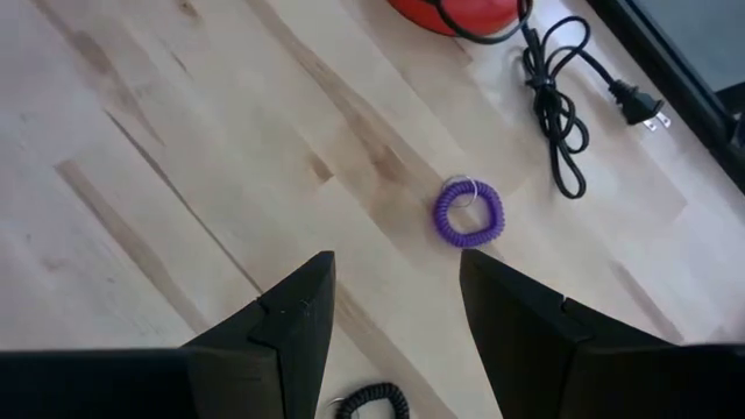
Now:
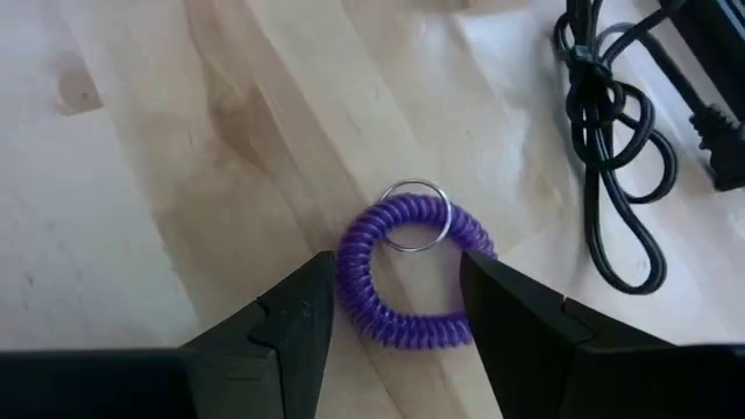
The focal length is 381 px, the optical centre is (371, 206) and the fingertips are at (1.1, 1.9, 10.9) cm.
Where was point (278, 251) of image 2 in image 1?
[420, 218]
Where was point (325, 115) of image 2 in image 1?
[419, 149]
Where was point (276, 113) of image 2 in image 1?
[398, 155]
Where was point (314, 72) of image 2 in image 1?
[408, 128]
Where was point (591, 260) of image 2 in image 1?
[556, 185]
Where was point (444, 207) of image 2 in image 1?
[471, 185]
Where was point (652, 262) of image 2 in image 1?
[580, 184]
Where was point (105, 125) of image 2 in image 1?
[337, 183]
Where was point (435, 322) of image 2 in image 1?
[480, 233]
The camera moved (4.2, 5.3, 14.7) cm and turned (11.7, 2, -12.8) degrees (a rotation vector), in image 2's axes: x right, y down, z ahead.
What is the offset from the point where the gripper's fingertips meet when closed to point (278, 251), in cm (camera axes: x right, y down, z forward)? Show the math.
Match in image 1: (420, 218)
Lens distortion: small
Without the rotation = (420, 218) rotated by (-11.7, -2, 12.8) degrees = (395, 306)
Disparity in x = 395 - 278 = 117 px
Pixels from centre = 395 - 371 = 24 px
Depth = (focal length * move right - pixels from centre * move ahead) / disparity = (381 * 4.2 - 24 * 14.7) / 117 = (1600.2 - 352.8) / 117 = 1247.4 / 117 = 10.7 cm
Right of the camera = (x - centre x) * depth / focal length = (278 - 371) * 10.7 / 381 = -2.6 cm
Down from the camera = (y - centre y) * depth / focal length = (251 - 206) * 10.7 / 381 = 1.3 cm
Offset = (right, down, depth) - fingertips = (-2.6, 1.3, 10.7) - (1.1, 1.9, 10.9) = (-3.7, -0.6, -0.2) cm
If I closed now, would that point be between the fingertips? maybe
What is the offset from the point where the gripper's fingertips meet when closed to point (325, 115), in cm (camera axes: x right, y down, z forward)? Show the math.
Match in image 1: (419, 149)
Lens distortion: small
Without the rotation = (419, 149) rotated by (-11.7, -2, 12.8) degrees = (408, 237)
Disparity in y = 237 - 115 = 122 px
Pixels from centre = 237 - 206 = 31 px
Depth = (focal length * move down - pixels from centre * move ahead) / disparity = (381 * 5.3 - 31 * 14.7) / 122 = (2019.3 - 455.7) / 122 = 1563.6 / 122 = 12.8 cm
Right of the camera = (x - centre x) * depth / focal length = (325 - 371) * 12.8 / 381 = -1.5 cm
Down from the camera = (y - centre y) * depth / focal length = (115 - 206) * 12.8 / 381 = -3.1 cm
Offset = (right, down, depth) - fingertips = (-1.5, -3.1, 12.8) - (1.1, 1.9, 10.9) = (-2.6, -5.0, 1.9) cm
If I closed now, would that point be between the fingertips? no
